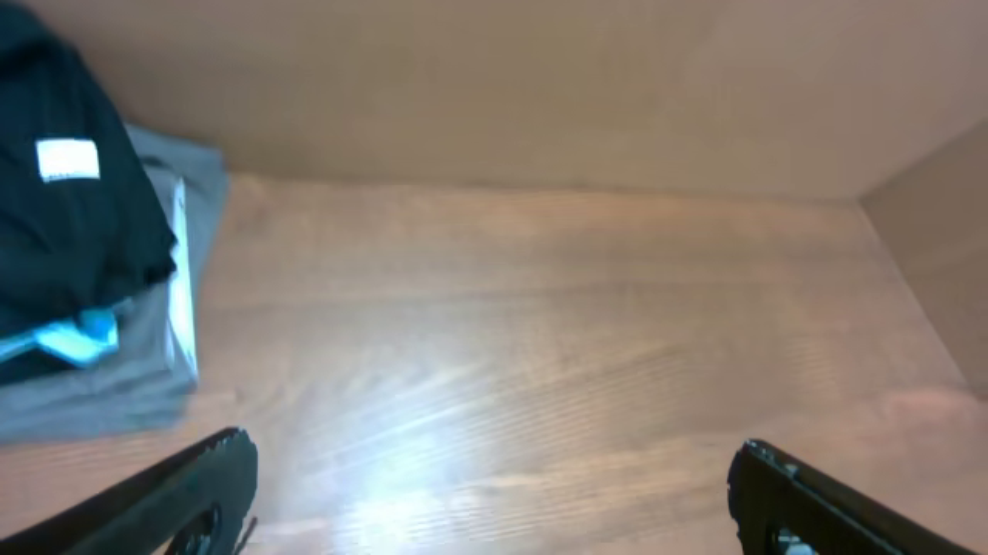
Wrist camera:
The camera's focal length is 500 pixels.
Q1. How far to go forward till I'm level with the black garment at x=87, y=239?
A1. 24.3 cm.

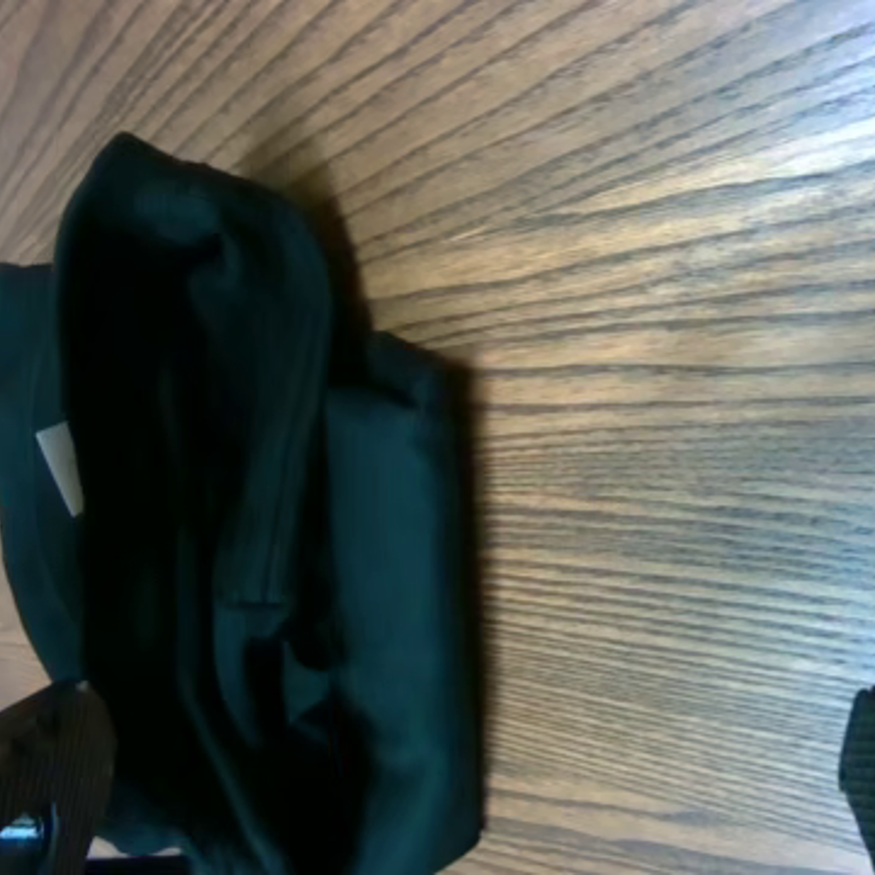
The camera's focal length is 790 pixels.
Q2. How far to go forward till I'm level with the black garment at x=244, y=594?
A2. 11.4 cm.

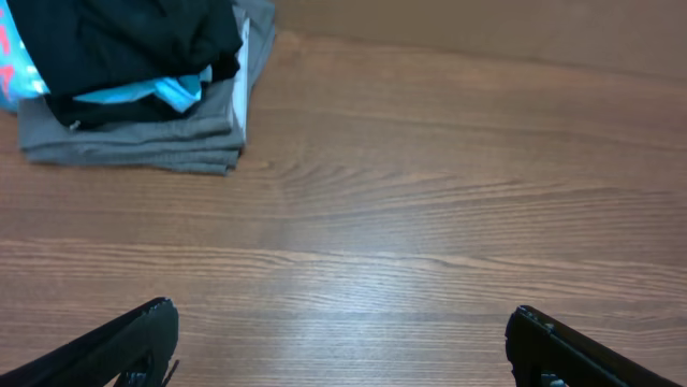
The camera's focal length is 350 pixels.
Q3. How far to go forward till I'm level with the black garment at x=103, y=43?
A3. 29.4 cm.

